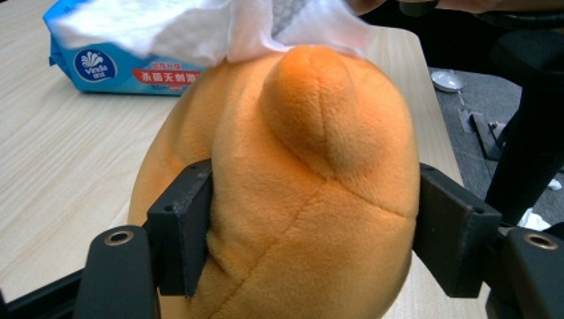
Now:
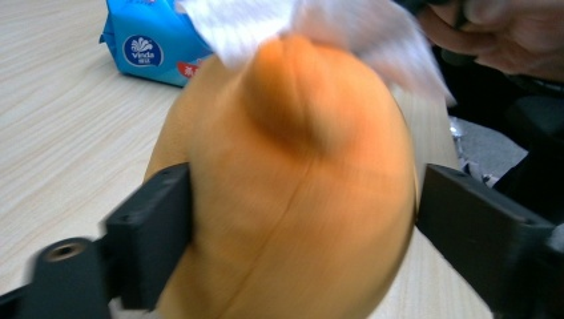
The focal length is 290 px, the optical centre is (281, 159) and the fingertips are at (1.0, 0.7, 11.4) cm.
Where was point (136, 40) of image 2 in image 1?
[85, 55]
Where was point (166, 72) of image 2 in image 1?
[124, 82]
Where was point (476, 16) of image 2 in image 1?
out of view
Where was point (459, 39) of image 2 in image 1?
out of view
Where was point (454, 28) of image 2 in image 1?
out of view
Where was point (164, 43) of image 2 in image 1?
[113, 52]
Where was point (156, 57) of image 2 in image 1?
[109, 69]
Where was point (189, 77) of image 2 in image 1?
[149, 83]
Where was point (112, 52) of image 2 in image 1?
[66, 72]
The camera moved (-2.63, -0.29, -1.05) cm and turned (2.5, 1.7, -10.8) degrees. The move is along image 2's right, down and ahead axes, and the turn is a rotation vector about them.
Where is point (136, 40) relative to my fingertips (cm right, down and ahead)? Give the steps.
Same point in image 1: (85, 55)
Lens distortion: small
With the camera's turn undone = (85, 55) rotated by (-2.5, -1.7, 10.8) degrees = (98, 32)
Disparity in x = 98 - 136 = -38 px
Pixels from centre = 98 - 281 = -183 px
Depth = (focal length · move right - pixels from centre · move ahead) / disparity = (290 · (-2.63) - (-183) · (-1.05)) / (-38) = (-762.7 - 192.15) / (-38) = -954.85 / (-38) = 25.1 cm
Right of the camera ≈ -12.7 cm
Down from the camera ≈ -10.4 cm
From the fingertips = (right, down, depth) - fingertips = (-12.7, -10.4, 25.1) - (1.0, 0.7, 11.4) = (-13.7, -11.1, 13.7) cm
Between the fingers? no
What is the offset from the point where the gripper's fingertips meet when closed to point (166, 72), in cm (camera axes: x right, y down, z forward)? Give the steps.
Same point in image 1: (124, 82)
Lens distortion: small
With the camera's turn undone = (124, 82) rotated by (-2.5, -1.7, 10.8) degrees = (131, 65)
Disparity in x = 131 - 166 = -35 px
Pixels from centre = 131 - 281 = -150 px
Depth = (focal length · move right - pixels from centre · move ahead) / disparity = (290 · (-2.63) - (-150) · (-1.05)) / (-35) = (-762.7 - 157.5) / (-35) = -920.2 / (-35) = 26.3 cm
Right of the camera = (x - centre x) · depth / focal length = (166 - 281) · 26.3 / 290 = -10.4 cm
Down from the camera = (y - centre y) · depth / focal length = (72 - 159) · 26.3 / 290 = -7.9 cm
From the fingertips = (right, down, depth) - fingertips = (-10.4, -7.9, 26.3) - (1.0, 0.7, 11.4) = (-11.4, -8.6, 14.9) cm
Between the fingers? no
